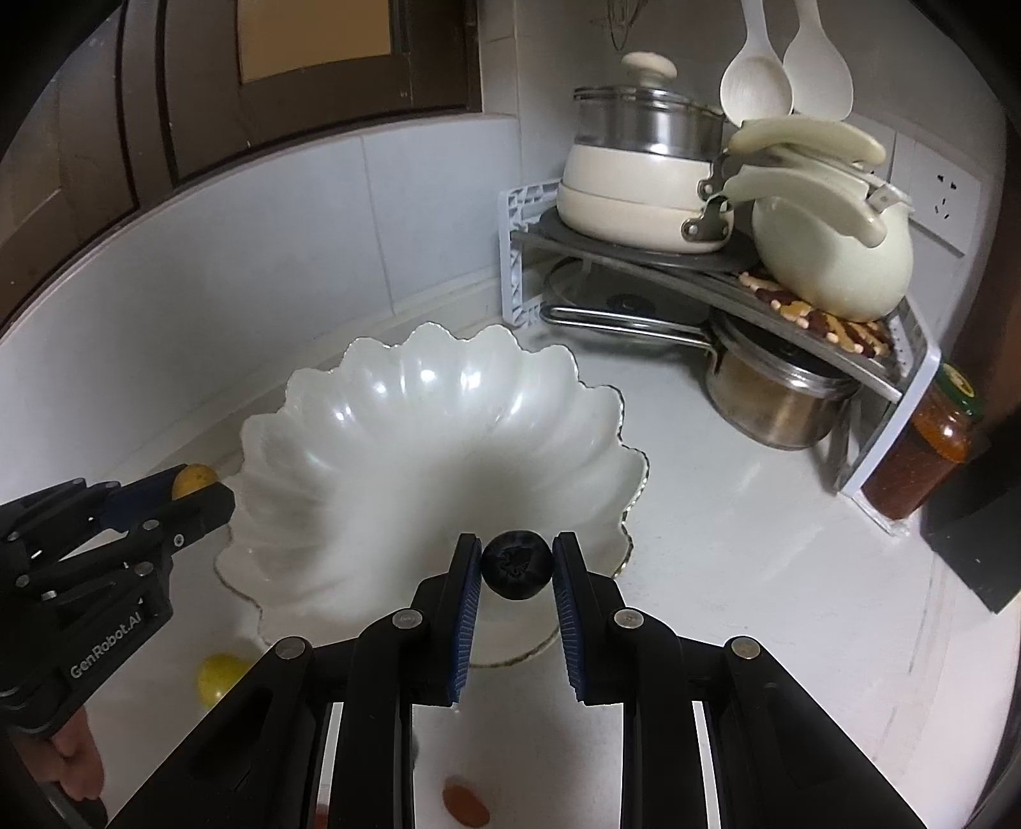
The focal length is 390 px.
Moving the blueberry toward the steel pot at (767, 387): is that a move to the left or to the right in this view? Right
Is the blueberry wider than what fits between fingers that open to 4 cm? No
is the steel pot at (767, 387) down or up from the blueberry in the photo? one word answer Up
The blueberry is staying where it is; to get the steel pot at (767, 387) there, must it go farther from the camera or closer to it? Closer
